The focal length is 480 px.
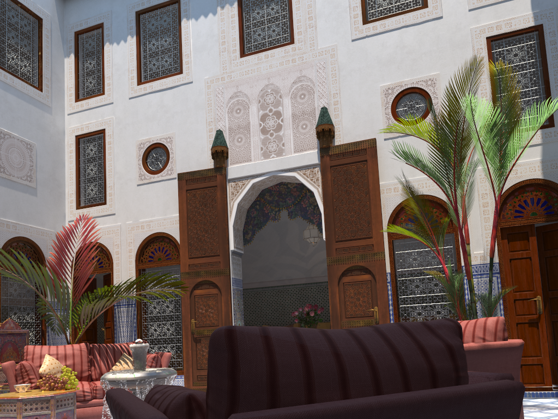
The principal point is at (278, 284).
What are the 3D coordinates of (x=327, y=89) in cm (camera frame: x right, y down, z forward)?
(51, -204, 498)

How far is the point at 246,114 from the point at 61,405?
137 inches

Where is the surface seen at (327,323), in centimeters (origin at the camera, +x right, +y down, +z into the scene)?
(71, 57, 698)

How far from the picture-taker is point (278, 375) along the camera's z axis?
2.54 feet

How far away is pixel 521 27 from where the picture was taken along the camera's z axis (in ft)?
14.4

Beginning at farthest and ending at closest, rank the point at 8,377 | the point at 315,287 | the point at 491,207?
the point at 315,287
the point at 491,207
the point at 8,377

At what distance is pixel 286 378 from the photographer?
0.78m

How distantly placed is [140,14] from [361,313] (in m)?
4.63

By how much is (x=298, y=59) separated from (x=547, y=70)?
7.92ft

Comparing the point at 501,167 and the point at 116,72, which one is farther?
the point at 116,72

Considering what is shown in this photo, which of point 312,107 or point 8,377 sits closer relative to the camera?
point 8,377

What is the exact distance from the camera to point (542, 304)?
4173 millimetres

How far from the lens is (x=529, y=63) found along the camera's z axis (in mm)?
6472

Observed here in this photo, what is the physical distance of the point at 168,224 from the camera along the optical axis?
5526 mm

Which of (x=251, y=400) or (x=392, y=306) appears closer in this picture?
(x=251, y=400)

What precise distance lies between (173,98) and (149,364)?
3231 mm

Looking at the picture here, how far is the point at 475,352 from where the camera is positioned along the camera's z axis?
2679 millimetres

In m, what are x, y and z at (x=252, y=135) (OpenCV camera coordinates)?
(-0.30, -1.64, 5.25)

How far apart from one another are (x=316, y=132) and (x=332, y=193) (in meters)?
0.67

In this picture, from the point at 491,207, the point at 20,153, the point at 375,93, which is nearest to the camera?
the point at 491,207

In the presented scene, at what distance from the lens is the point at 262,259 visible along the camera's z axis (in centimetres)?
760

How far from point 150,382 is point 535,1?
4.71 metres

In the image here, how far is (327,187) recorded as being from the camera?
4833 millimetres
